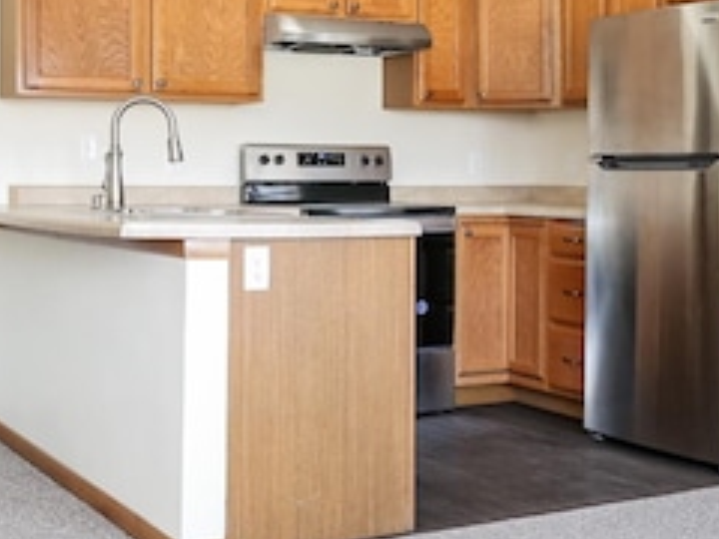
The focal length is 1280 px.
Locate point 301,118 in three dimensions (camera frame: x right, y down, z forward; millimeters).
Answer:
(-282, -733, 6122)

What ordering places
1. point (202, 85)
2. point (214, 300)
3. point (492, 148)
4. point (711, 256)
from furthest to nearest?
1. point (492, 148)
2. point (202, 85)
3. point (711, 256)
4. point (214, 300)

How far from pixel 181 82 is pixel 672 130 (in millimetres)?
2089

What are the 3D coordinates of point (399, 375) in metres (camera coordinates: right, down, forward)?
(0.12, 0.31, 3.82)

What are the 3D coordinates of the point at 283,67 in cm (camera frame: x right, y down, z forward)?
(-37, -97, 607)

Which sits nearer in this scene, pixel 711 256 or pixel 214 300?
pixel 214 300

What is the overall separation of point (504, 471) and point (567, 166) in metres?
2.25

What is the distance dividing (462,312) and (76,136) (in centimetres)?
194

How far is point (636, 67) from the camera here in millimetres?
4949

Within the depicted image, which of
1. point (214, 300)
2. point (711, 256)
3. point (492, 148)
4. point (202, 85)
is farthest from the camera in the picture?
point (492, 148)

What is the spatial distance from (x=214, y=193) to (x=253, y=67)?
62 cm

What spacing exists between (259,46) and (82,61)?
84cm

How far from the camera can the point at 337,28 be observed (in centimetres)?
572

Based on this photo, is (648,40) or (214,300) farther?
(648,40)

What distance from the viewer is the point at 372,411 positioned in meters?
3.78

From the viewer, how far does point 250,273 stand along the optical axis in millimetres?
3529

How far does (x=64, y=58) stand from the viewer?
17.0 ft

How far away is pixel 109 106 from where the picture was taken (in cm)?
558

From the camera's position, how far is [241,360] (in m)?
3.55

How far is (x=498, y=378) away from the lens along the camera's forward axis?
6.10 metres

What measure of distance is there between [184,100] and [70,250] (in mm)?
1439

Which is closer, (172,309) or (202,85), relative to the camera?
(172,309)

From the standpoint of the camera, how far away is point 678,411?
4.86 metres
